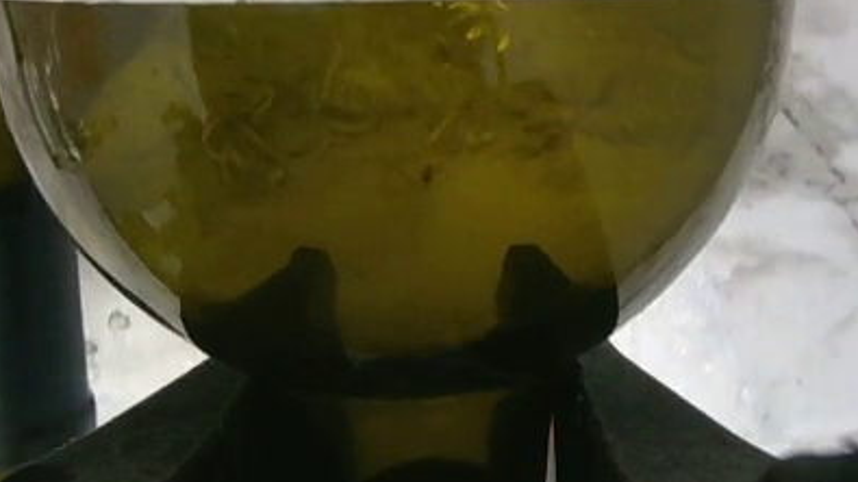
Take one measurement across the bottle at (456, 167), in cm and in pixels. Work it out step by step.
Real size ≈ 7.2 cm
Edge pixels: (31, 167), (743, 167)
Size in the image = 743 - 31 = 712 px
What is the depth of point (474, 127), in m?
0.081
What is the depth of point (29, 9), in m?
0.085
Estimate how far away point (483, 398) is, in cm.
10.4
